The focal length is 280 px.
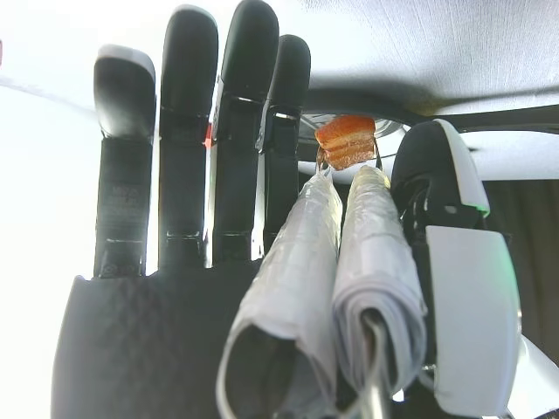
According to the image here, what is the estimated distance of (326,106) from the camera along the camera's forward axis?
0.190 m

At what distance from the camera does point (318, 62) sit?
16.0cm

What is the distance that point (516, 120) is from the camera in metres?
0.175

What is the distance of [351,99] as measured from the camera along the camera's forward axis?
191mm
